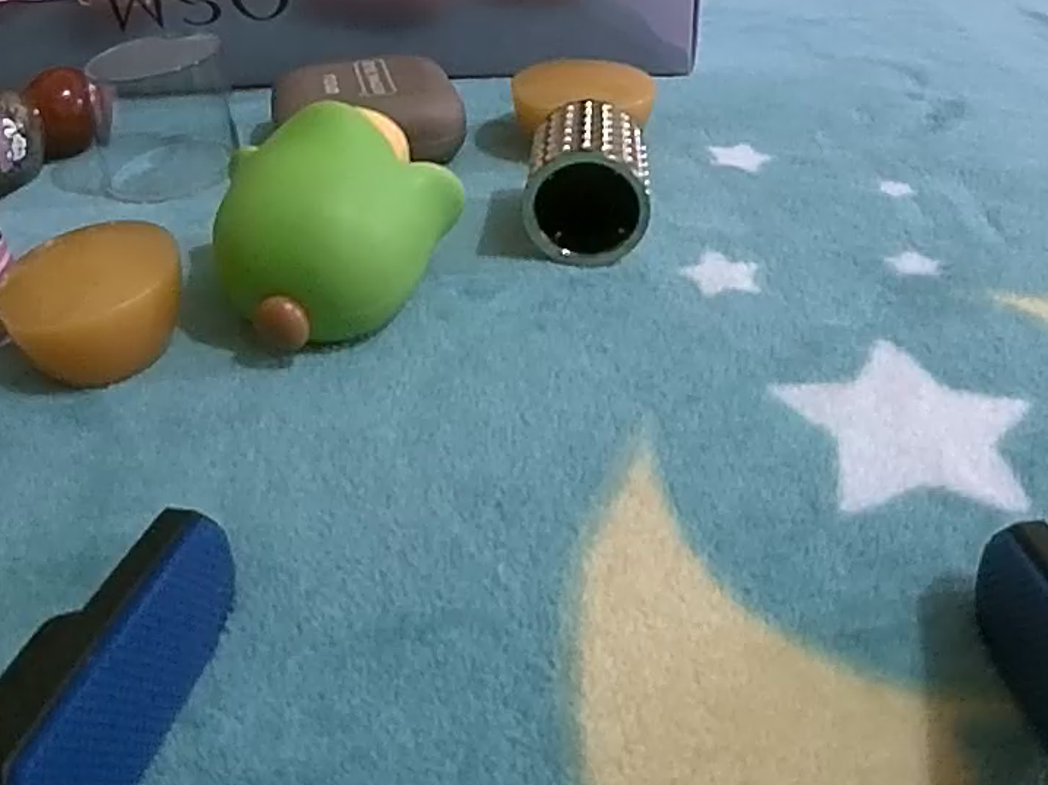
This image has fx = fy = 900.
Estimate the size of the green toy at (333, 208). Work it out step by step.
Physical size ~ 4.2 cm
Edges: (252, 324), (387, 133)
Apparent size = sqrt((387 - 252)**2 + (324 - 133)**2) = 234 px
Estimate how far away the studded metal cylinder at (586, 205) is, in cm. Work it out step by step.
Physical size ~ 3.6 cm
Edges: (586, 101), (586, 265)
Apparent size = 265 - 101 = 164 px
Depth = focal length * physical size / apparent size = 900 * 3.6 / 164 = 19.8 cm
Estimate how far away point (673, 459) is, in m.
0.133
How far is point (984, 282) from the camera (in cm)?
17.9
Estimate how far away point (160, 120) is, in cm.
19.6
